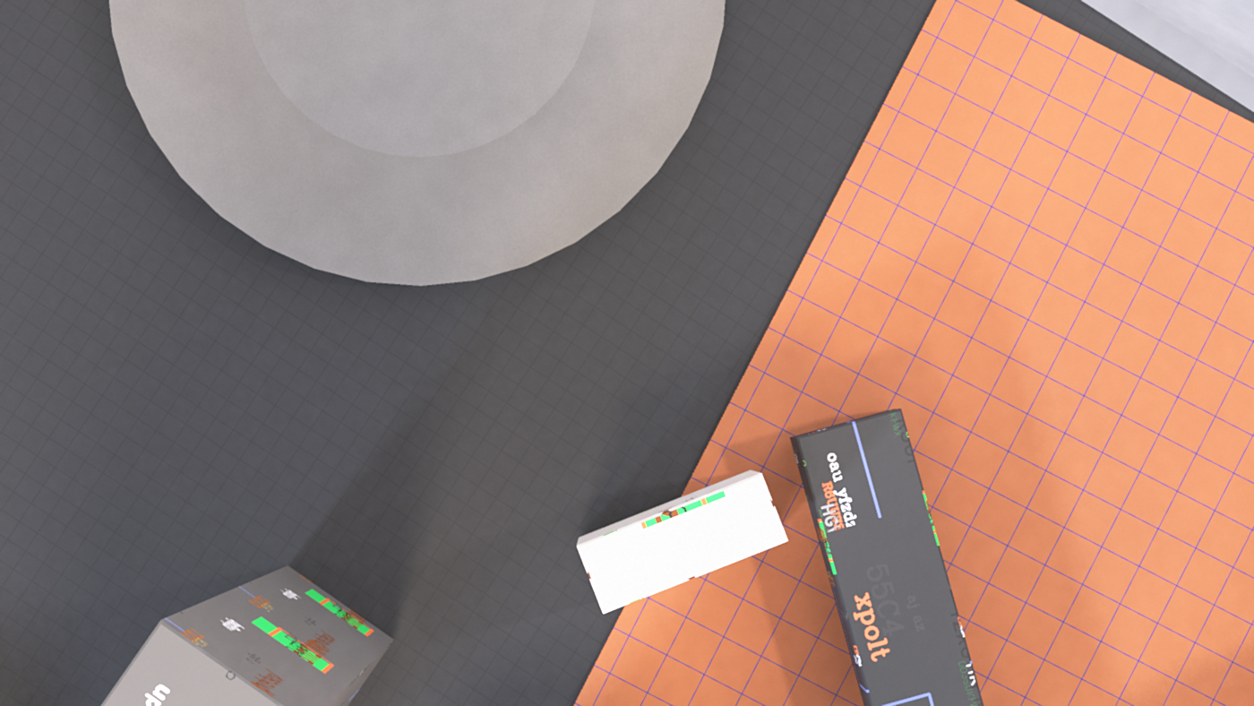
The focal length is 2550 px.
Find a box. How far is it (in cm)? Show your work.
Location: (681, 540)
Endpoints: (588, 576), (773, 503)
Size in the image = √((773 - 588)² + (576 - 503)²) = 199 px
Real size ≈ 7.4 cm
Depth = focal length × real size / size in the image = 2550 × 7.4 / 199 = 94.8 cm
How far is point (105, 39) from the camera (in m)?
1.021
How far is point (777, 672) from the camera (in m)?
1.013
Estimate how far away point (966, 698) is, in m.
0.977
